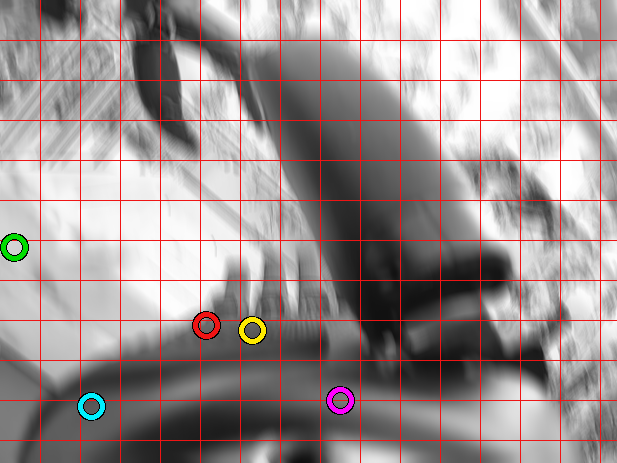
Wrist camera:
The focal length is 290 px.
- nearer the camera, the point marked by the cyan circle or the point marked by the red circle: The point marked by the cyan circle
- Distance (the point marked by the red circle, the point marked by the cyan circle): 3.8 centimetres
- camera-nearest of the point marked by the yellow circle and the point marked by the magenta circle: The point marked by the magenta circle
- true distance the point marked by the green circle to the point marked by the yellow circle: 37.0 centimetres
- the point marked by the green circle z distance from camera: 30.1 centimetres
